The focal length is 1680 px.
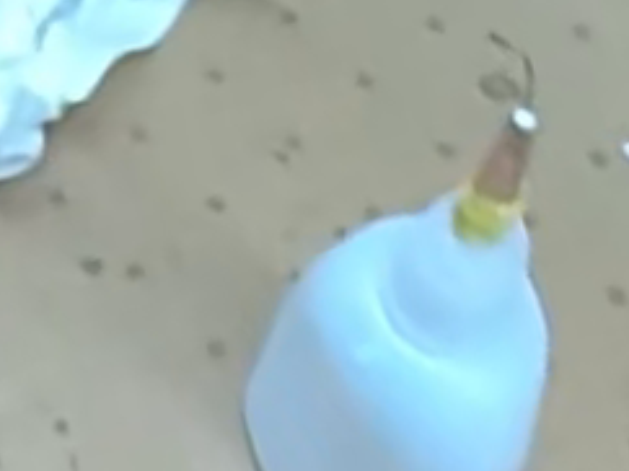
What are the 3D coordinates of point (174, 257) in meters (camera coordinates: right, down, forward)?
(-0.024, 0.004, 0.294)

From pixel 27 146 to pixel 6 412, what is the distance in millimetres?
50

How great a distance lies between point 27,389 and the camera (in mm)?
276

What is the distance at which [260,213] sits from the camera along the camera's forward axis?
0.985ft

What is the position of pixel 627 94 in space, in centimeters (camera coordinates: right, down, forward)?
(5.9, -2.7, 32.7)

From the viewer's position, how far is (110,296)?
0.289 metres

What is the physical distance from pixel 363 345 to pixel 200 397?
0.065 m

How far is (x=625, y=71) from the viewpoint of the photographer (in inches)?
12.95

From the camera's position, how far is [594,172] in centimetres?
31.7

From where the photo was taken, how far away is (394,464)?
0.773 ft

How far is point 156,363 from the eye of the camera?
0.283 metres

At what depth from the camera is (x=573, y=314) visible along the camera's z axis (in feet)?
0.981

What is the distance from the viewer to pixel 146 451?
276 mm

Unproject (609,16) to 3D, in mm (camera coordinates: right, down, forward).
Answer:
(57, -42, 334)

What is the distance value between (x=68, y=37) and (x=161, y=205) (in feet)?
0.123

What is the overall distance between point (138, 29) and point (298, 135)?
3.7 centimetres
